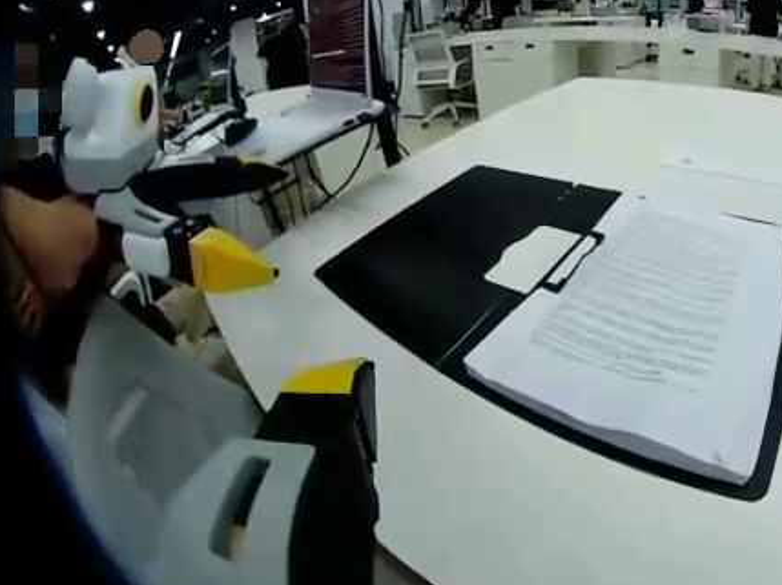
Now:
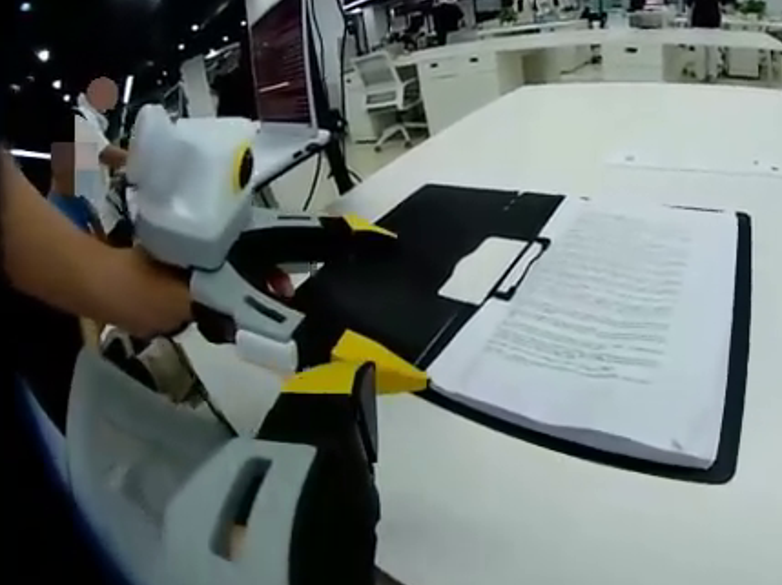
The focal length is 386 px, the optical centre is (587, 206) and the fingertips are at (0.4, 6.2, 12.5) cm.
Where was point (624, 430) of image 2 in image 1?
[666, 438]
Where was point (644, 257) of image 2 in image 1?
[698, 263]
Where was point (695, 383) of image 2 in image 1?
[740, 396]
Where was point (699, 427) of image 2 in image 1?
[740, 442]
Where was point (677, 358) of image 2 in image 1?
[724, 368]
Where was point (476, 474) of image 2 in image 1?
[511, 469]
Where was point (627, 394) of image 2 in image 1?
[673, 401]
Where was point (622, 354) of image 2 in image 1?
[670, 359]
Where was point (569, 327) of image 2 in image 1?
[618, 326]
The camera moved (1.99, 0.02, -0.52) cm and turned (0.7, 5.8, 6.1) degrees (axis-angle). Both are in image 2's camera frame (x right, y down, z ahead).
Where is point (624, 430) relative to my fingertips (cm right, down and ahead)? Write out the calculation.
Match in image 1: (666, 438)
Lens distortion: too large to triangulate
Depth by eye ≈ 21.0 cm
Right of the camera ≈ 2.3 cm
Down from the camera ≈ 13.9 cm
Offset = (right, down, depth) - fingertips = (2.3, 13.9, 21.0) - (0.4, 6.2, 12.5) = (1.9, 7.7, 8.5) cm
If I closed now, would that point be between the fingertips? no
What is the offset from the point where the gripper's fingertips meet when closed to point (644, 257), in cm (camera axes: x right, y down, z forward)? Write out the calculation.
Match in image 1: (698, 263)
Lens distortion: too large to triangulate
Depth by eye ≈ 36.7 cm
Right of the camera = (x - centre x) × depth / focal length = (644 - 587) × 36.7 / 386 = 5.4 cm
Down from the camera = (y - centre y) × depth / focal length = (257 - 206) × 36.7 / 386 = 4.8 cm
Offset = (right, down, depth) - fingertips = (5.4, 4.8, 36.7) - (0.4, 6.2, 12.5) = (5.0, -1.4, 24.2) cm
If I closed now, would that point be between the fingertips? no
